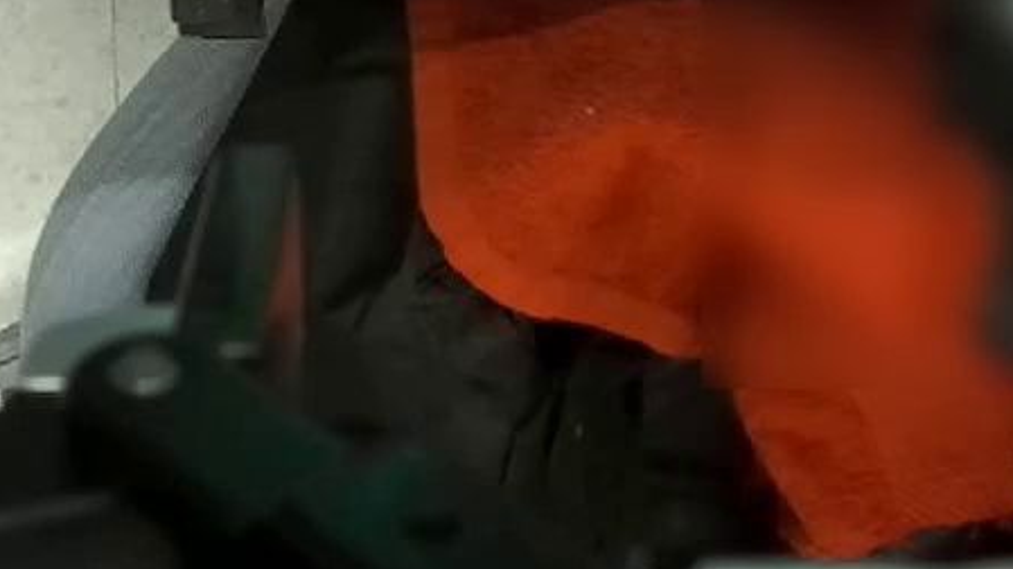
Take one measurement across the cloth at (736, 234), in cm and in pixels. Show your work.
True span ≈ 16.2 cm
Edges: (517, 311), (971, 153)
Apparent span = √((971 − 517)² + (311 − 153)²) = 481 px
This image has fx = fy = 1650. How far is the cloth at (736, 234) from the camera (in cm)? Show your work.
Distance from the camera = focal length × true span ÷ apparent span = 1650 × 16.2 ÷ 481 = 55.6 cm
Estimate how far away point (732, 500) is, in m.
0.711
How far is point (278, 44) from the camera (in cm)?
71.0
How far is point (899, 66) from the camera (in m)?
0.600
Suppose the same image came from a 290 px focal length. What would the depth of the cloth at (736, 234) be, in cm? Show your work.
Distance from the camera = focal length × true span ÷ apparent span = 290 × 16.2 ÷ 481 = 9.8 cm
